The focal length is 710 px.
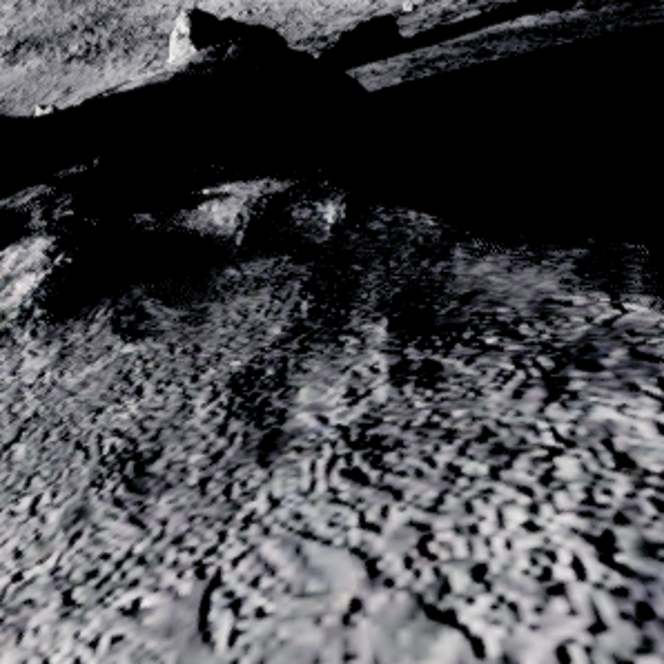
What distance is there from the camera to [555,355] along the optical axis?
1.96m

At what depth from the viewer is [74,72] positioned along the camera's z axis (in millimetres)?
51954

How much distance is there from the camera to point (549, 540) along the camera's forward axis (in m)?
1.38

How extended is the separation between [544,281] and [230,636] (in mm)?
1553

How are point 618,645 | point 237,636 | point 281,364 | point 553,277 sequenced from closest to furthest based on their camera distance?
point 618,645
point 237,636
point 281,364
point 553,277

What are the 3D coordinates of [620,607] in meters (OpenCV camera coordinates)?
(0.42, 0.41, 1.23)

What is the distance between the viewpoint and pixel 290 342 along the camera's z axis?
2.36 meters

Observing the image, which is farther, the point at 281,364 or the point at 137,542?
the point at 281,364

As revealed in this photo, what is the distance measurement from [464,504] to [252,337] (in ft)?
3.70

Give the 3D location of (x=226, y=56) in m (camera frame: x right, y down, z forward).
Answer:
(-1.22, -3.15, 7.76)

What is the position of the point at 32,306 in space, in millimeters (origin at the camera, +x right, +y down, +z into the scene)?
(-1328, -114, 2970)

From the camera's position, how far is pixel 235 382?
2193 millimetres

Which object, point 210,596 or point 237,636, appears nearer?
point 237,636

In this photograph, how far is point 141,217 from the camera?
3673mm

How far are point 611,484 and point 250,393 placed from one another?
100 cm

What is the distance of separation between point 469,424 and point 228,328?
1.08 metres

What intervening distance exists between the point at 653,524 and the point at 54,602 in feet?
3.81

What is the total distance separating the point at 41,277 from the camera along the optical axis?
3142 millimetres

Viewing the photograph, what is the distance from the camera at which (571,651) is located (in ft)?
3.86

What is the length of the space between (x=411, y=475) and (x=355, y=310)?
36.5 inches

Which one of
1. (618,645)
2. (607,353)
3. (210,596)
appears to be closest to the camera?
(618,645)

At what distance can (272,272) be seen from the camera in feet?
9.73

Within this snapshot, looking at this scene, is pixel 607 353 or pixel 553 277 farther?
pixel 553 277
